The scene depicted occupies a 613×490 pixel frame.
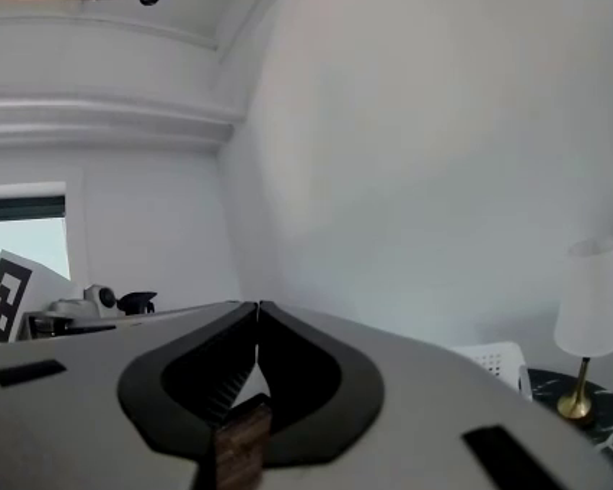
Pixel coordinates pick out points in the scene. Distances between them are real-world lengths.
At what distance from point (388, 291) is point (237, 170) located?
3.601 ft

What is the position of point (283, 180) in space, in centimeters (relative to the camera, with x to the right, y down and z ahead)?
(-10.8, -31.0, 102.3)

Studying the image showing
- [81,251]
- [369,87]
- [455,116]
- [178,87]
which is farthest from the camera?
[178,87]

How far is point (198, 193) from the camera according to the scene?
1345mm

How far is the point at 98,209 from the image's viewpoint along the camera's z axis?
2.932 feet

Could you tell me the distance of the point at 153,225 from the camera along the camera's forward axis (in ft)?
3.69

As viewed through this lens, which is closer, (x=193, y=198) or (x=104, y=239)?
(x=104, y=239)

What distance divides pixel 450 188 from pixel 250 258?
1131mm

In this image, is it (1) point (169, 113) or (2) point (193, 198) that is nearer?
(1) point (169, 113)

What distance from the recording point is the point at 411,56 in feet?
1.66

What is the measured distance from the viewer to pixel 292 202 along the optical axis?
1016 millimetres

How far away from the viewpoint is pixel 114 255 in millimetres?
961

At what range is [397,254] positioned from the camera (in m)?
0.73

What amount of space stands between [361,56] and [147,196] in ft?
4.46

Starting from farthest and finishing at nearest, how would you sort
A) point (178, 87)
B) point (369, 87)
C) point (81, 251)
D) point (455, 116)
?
point (178, 87) > point (81, 251) > point (369, 87) > point (455, 116)

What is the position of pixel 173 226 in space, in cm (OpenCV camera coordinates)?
(-83.3, -8.9, 121.6)

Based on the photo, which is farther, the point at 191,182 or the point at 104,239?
the point at 191,182

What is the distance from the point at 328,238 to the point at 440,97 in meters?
0.64

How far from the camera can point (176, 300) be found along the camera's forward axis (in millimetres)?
1203

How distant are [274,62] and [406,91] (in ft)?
2.41

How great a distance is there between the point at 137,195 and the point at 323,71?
1244 millimetres

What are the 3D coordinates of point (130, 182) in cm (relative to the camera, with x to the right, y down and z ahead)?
(-106.8, -34.6, 102.1)

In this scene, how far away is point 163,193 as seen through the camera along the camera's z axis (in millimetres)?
1172
